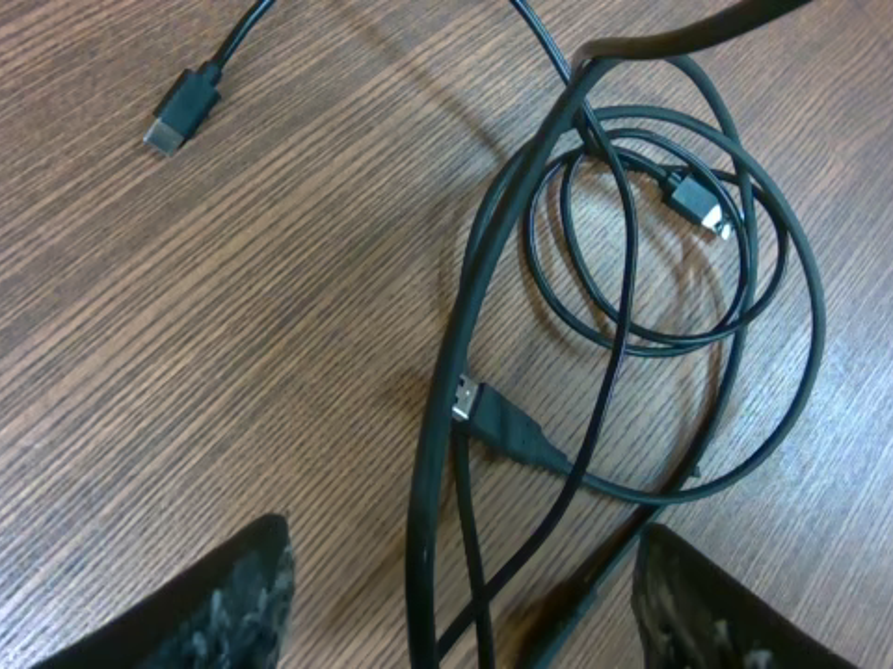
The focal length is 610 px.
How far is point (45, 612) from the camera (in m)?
0.139
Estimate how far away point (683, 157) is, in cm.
22.3
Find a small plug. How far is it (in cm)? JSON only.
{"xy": [192, 99], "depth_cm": 16.4}
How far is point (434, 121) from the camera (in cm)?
19.6
